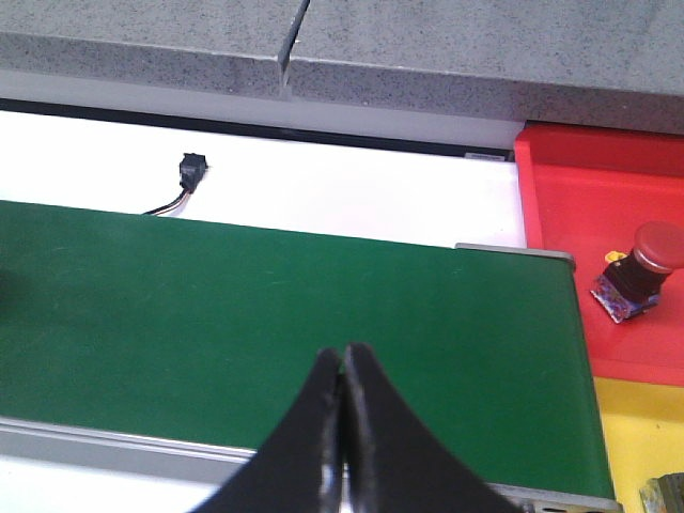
Question: I need to know whether the red button at column 658, row 241 is less than 710 mm from the hand's fingertips. Yes or no?
Answer: yes

Question: Tell me whether the jaws would still fall short of the yellow tray at column 642, row 414 once pushed 250 mm along their axis. Yes or no?
Answer: no

Question: how do i move the hand so it points straight at the yellow tray at column 642, row 414, left/right and up/down
Use millimeters.
Answer: 195 mm to the right / 156 mm down

